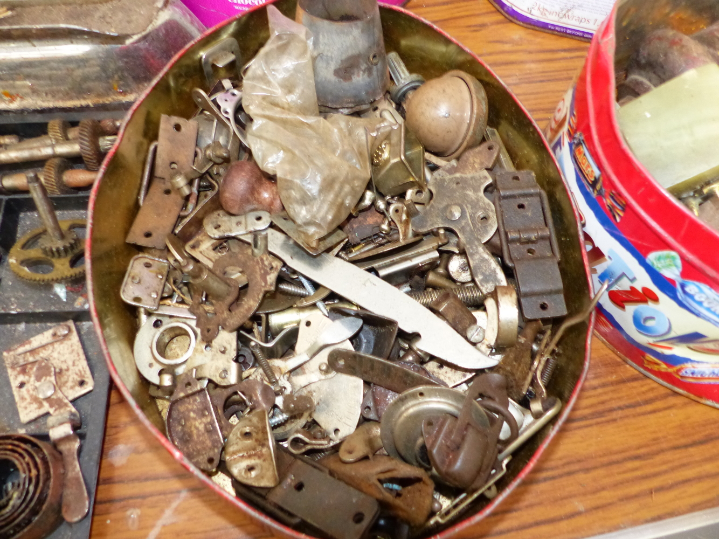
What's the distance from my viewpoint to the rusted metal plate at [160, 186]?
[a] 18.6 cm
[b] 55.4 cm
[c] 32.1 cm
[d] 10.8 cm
[c]
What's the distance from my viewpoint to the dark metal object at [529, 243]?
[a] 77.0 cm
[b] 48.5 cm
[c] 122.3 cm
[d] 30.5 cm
[d]
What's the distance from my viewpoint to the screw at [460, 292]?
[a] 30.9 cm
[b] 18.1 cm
[a]
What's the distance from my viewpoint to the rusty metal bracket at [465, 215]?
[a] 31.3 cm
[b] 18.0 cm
[a]
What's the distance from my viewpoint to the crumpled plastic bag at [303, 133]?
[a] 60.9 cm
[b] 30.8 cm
[b]
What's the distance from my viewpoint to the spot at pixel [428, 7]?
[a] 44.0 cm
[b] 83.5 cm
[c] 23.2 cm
[a]
